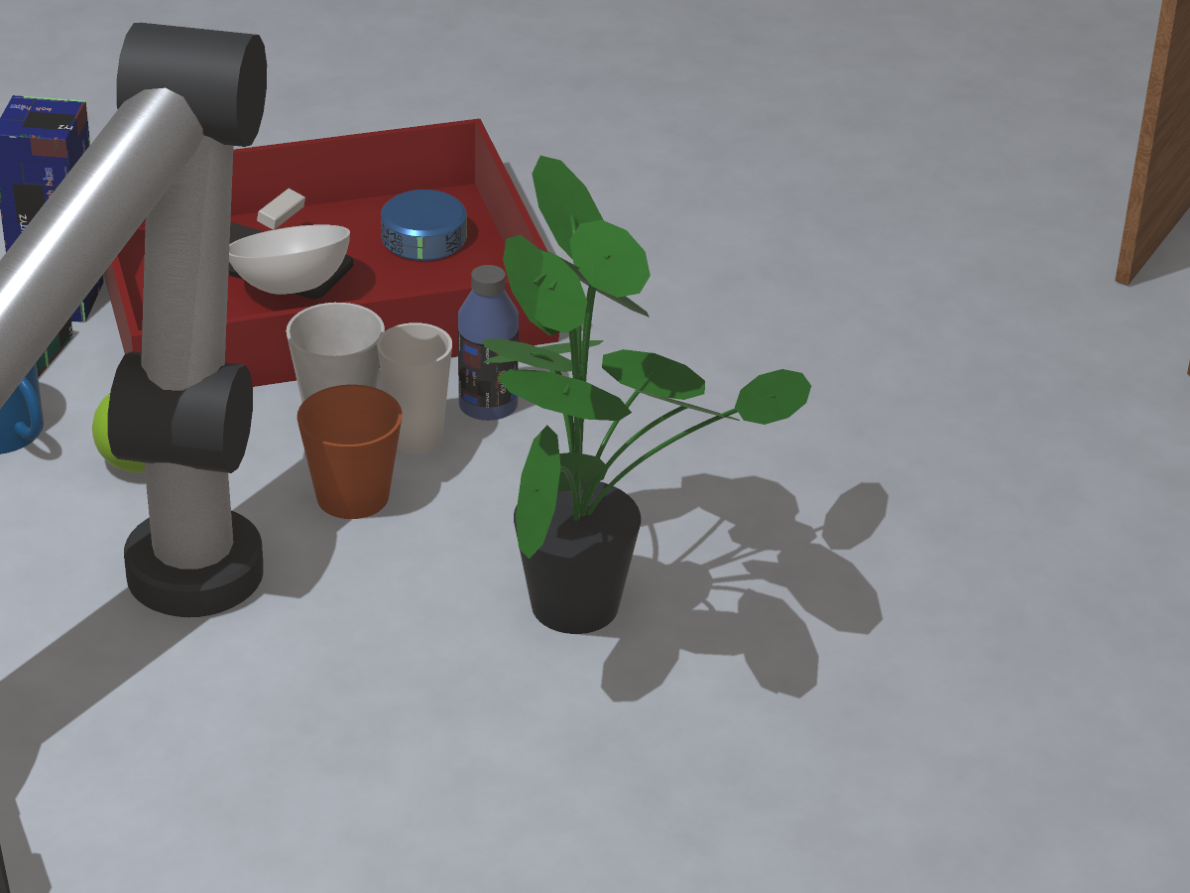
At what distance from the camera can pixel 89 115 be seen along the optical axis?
2.854 metres

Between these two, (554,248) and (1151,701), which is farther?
(554,248)

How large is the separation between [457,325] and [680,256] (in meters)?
0.283

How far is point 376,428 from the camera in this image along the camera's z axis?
2.333 meters

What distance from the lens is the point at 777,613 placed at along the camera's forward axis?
222.8 centimetres

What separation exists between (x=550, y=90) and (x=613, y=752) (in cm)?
104.3

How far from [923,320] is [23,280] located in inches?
37.98

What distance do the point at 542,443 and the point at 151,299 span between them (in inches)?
12.98

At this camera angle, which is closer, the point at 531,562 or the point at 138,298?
the point at 531,562

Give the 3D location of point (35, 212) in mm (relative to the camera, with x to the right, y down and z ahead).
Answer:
(-519, -216, 2474)

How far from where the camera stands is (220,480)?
7.116 feet

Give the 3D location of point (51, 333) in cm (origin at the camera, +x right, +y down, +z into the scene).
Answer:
(-40.2, -8.3, 197.4)

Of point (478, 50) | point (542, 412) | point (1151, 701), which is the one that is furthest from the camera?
point (478, 50)

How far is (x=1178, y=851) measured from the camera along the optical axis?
79.47 inches

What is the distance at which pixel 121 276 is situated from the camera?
2.474 meters

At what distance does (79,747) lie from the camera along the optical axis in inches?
81.90

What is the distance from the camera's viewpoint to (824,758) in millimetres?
2090

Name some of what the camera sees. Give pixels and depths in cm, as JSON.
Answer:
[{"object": "can", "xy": [423, 224], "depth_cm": 262.6}, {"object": "block", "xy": [281, 208], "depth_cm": 261.0}]
